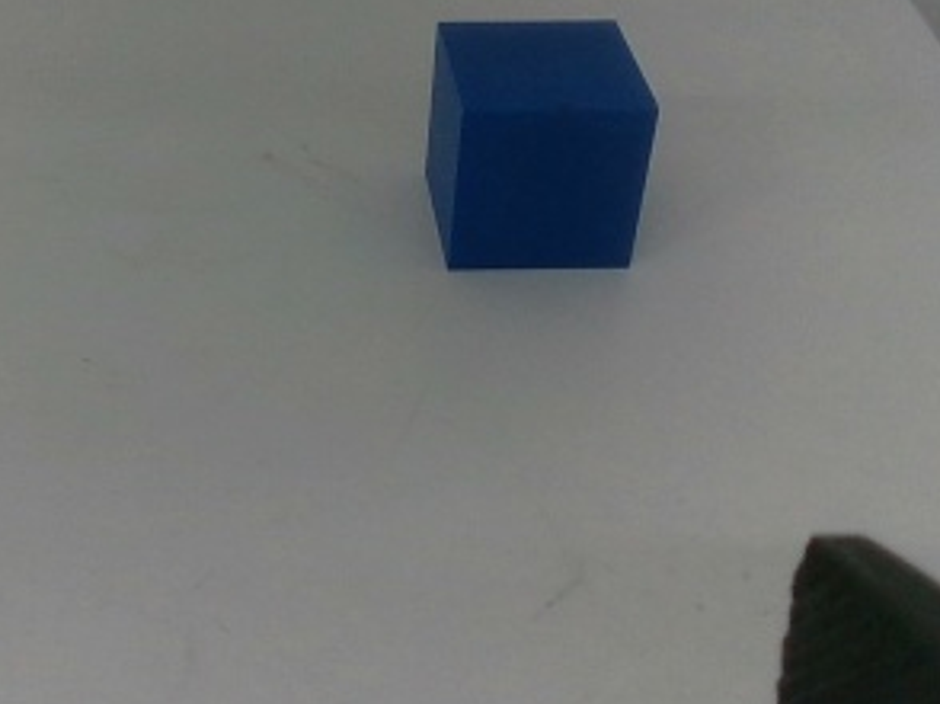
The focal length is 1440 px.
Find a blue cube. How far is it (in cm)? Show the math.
Pixel: (541, 142)
Edge pixels: (539, 24), (544, 267)
Apparent size = sqrt((544 - 539)^2 + (267 - 24)^2) = 243 px
Real size: about 6.8 cm
Depth = focal length * real size / apparent size = 1440 * 6.8 / 243 = 40.3 cm
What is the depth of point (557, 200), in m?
0.386
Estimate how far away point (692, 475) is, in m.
0.334
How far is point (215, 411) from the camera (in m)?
0.350
